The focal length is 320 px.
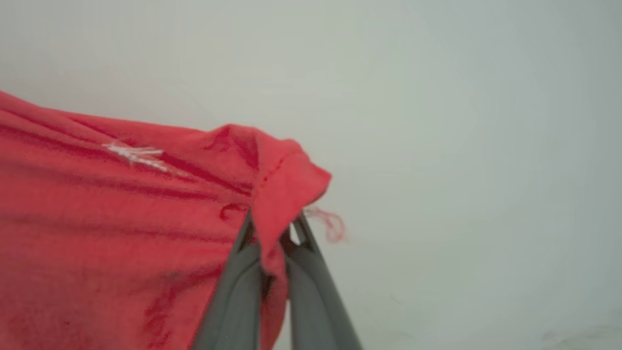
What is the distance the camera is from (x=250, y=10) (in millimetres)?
286

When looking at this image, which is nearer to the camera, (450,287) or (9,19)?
(9,19)

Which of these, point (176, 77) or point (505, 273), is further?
point (505, 273)

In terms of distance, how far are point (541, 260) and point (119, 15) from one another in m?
0.47

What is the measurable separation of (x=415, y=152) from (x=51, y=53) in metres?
0.34

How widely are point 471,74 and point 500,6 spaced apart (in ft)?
0.25

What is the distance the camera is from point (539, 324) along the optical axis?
37.9 centimetres

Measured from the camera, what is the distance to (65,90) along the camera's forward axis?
0.901ft

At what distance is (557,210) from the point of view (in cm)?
32.1

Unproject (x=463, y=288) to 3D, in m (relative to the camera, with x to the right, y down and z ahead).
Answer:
(0.163, 0.123, 0.360)

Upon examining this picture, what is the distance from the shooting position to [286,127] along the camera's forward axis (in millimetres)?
294

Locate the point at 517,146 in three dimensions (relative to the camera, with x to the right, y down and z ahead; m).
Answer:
(0.179, -0.024, 0.300)

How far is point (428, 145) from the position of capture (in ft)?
0.98

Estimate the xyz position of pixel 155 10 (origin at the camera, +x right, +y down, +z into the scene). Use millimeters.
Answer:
(-140, -150, 277)

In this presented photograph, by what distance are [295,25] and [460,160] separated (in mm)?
190

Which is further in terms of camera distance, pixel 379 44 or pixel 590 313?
pixel 590 313

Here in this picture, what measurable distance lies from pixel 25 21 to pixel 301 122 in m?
0.27

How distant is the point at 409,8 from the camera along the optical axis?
294 mm

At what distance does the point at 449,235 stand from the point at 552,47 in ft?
0.65

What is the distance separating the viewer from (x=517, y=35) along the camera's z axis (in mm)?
310

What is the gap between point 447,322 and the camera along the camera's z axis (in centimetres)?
38.0
